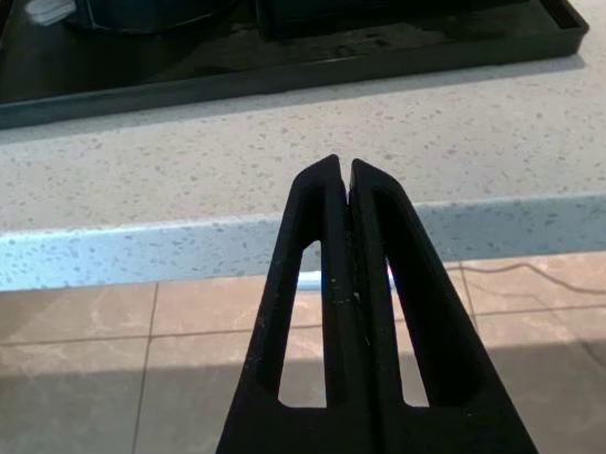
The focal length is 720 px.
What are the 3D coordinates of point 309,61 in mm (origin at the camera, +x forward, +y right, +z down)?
(428, 3, -99)

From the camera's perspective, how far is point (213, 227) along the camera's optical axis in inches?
13.50

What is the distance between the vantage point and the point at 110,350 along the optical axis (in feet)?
4.598

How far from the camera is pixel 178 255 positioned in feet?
1.166

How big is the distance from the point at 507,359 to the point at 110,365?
2.429 ft

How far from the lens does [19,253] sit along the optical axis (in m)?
0.354

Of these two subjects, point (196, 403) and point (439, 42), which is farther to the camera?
point (196, 403)

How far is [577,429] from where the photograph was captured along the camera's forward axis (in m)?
1.220

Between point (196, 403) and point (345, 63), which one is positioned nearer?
point (345, 63)

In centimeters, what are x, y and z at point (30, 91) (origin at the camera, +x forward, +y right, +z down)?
(42.7, -16.4, -8.2)

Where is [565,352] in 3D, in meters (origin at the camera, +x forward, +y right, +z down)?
(1.320, 0.469, 0.224)

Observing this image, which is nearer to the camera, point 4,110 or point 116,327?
point 4,110

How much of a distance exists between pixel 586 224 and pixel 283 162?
0.151 m

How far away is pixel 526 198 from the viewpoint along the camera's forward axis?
1.120 feet

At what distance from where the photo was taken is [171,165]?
0.375 m

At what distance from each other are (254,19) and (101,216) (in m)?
0.189

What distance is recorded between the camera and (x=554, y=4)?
0.444 m

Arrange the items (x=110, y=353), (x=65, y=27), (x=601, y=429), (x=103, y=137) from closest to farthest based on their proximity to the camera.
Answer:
(x=103, y=137), (x=65, y=27), (x=601, y=429), (x=110, y=353)

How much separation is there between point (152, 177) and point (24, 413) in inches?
43.78

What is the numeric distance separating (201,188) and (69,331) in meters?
1.177

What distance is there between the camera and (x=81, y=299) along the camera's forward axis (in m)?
1.484

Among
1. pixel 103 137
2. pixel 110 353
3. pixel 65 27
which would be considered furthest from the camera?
pixel 110 353
